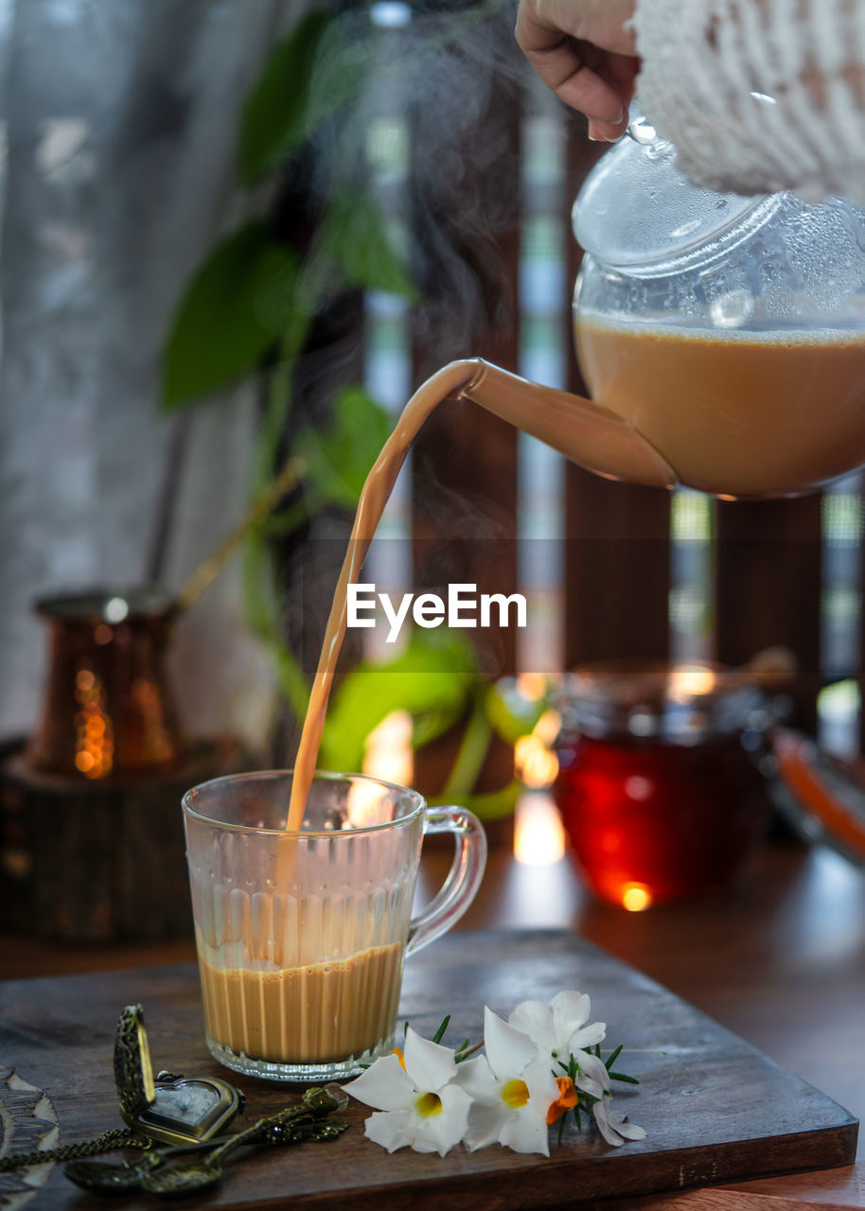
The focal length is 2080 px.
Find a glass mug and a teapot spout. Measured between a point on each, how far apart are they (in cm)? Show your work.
Glass mug: at (314, 916), depth ~ 68.5 cm
Teapot spout: at (570, 425), depth ~ 69.1 cm
Gap across the image ~ 18.2 cm
Depth gap = 69.1 - 68.5 = 0.6 cm
Total distance = sqrt(gap across the image**2 + depth gap**2) = sqrt(18.2**2 + 0.6**2) = 18.2 cm
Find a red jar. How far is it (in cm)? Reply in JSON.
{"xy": [660, 779], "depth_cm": 95.9}
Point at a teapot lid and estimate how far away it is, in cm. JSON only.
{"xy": [657, 208], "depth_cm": 66.9}
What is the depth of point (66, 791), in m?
0.918
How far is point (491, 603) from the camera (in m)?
1.131
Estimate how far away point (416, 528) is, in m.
1.122
